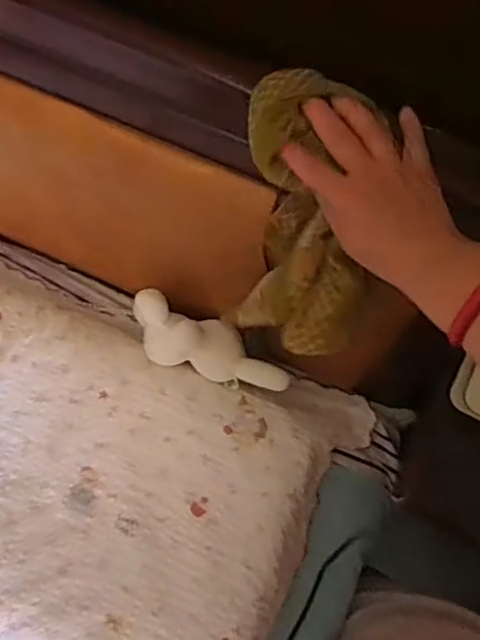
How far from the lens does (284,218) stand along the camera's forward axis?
1.704ft

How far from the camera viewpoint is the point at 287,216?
20.39 inches

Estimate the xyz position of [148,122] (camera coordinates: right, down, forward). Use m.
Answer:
(-0.086, -0.184, 0.536)

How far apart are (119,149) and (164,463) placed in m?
0.33

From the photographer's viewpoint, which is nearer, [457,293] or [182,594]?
[457,293]

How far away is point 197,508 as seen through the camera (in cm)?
63.0

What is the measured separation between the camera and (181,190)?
0.56 m

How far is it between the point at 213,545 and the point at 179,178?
37.3 centimetres

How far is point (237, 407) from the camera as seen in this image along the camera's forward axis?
651mm

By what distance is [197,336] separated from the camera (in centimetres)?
62.8

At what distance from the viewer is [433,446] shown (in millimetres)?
676

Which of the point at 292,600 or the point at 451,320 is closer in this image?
the point at 451,320

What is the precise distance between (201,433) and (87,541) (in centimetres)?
16.0

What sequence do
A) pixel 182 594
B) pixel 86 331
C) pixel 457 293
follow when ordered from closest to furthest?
pixel 457 293, pixel 182 594, pixel 86 331

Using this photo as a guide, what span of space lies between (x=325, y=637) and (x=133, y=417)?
34.1 cm

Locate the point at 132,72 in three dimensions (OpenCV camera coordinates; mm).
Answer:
(-96, -220, 509)

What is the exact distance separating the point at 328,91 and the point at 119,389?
0.37 m

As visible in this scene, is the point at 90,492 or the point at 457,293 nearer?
the point at 457,293

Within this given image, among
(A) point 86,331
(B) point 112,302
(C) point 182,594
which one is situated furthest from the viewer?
(B) point 112,302

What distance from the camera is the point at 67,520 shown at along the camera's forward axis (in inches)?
24.42

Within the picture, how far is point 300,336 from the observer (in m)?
0.48

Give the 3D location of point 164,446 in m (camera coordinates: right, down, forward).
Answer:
(-0.083, 0.132, 0.634)

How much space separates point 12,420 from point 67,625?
211 millimetres
